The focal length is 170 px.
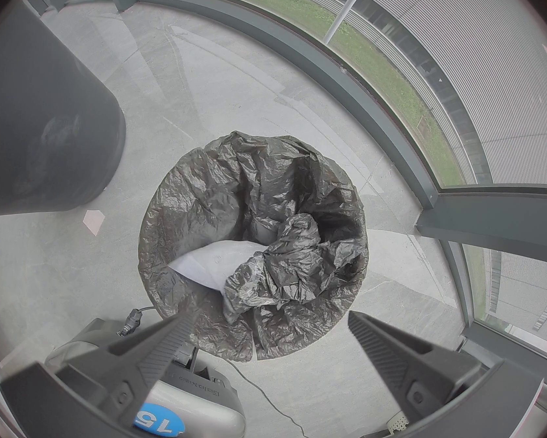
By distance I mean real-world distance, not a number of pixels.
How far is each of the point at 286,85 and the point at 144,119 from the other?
368mm

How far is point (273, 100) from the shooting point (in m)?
0.381

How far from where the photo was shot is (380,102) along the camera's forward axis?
39.9cm

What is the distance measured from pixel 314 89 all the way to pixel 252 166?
0.406 metres

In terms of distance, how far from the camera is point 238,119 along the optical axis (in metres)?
0.365

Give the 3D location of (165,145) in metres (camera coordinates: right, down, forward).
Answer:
(-0.245, -0.173, 0.330)

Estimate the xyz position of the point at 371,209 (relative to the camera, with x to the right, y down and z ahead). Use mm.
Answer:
(288, -31, 459)

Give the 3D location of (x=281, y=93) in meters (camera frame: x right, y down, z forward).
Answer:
(0.023, -0.324, 0.385)

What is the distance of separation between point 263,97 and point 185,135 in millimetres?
211

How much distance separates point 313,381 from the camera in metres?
0.445

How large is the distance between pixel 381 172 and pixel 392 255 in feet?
0.894

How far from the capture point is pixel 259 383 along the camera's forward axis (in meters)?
0.405

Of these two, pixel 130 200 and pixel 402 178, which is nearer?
pixel 130 200

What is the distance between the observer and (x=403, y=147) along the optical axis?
42.7 cm

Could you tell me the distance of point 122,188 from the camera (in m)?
0.309

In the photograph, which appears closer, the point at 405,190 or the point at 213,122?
the point at 213,122

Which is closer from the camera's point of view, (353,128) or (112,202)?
(112,202)

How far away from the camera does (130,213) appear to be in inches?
12.39

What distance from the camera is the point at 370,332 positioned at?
0.233 feet

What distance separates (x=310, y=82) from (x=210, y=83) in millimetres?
267

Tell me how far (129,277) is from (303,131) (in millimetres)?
560
